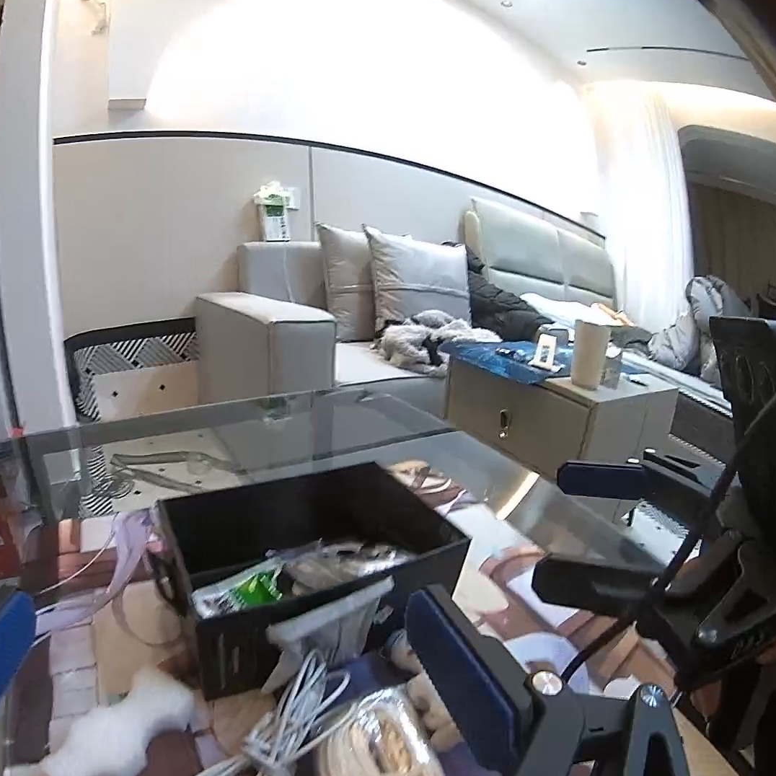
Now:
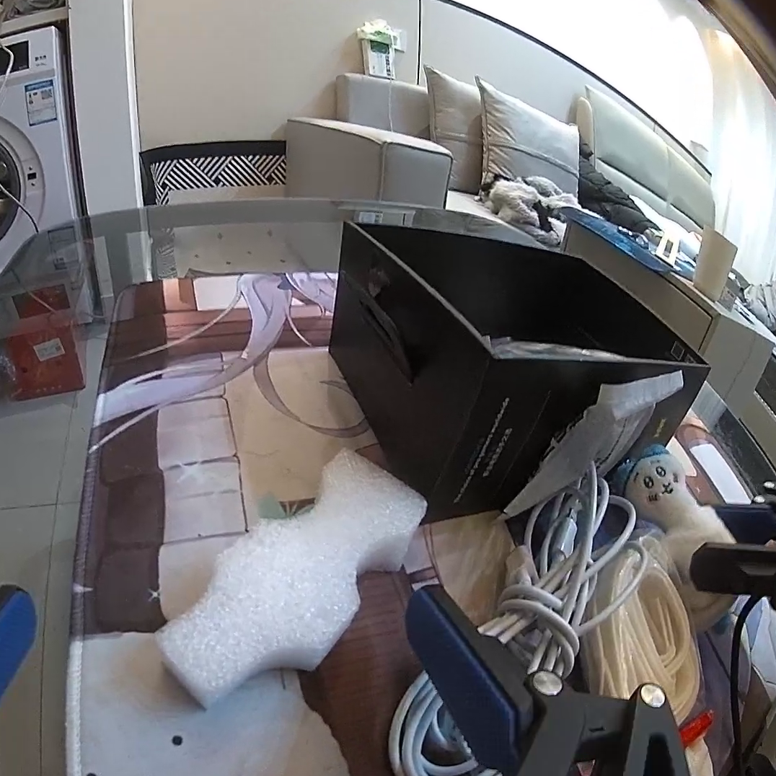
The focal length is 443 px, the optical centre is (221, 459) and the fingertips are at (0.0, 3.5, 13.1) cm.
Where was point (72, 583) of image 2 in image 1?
[3, 740]
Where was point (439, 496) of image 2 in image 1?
[206, 687]
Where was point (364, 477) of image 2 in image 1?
[156, 679]
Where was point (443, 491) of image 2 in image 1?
[208, 684]
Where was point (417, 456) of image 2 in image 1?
[194, 663]
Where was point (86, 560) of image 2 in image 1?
[10, 728]
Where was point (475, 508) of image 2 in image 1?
[244, 688]
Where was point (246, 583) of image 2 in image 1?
[84, 738]
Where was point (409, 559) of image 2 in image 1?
[193, 723]
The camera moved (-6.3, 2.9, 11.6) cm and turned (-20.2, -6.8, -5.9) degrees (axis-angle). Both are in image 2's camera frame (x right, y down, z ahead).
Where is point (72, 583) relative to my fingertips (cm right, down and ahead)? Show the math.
Match in image 1: (3, 740)
Lens distortion: too large to triangulate
Depth ≈ 14.1 cm
Right of the camera ≈ -5.1 cm
Down from the camera ≈ 4.2 cm
From the fingertips = (right, down, depth) − fingertips = (-5.1, 4.2, 14.1) − (0.0, 3.5, 13.1) = (-5.1, 0.7, 1.0) cm
Between the fingers? no
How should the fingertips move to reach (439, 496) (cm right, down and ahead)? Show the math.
Match in image 1: (206, 687)
Lens distortion: too large to triangulate
Depth ≈ 14.1 cm
Right of the camera ≈ 7.6 cm
Down from the camera ≈ 1.3 cm
From the fingertips = (right, down, depth) − fingertips = (7.6, 1.3, 14.1) − (0.0, 3.5, 13.1) = (7.6, -2.2, 1.0) cm
Between the fingers? no
